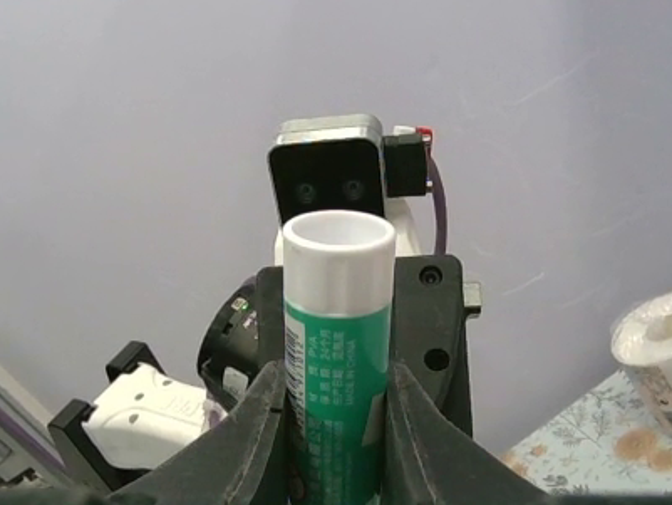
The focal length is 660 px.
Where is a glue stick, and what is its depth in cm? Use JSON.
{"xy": [336, 252], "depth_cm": 10.4}
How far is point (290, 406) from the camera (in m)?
0.122
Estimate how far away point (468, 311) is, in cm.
23.8
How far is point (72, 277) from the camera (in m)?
0.738
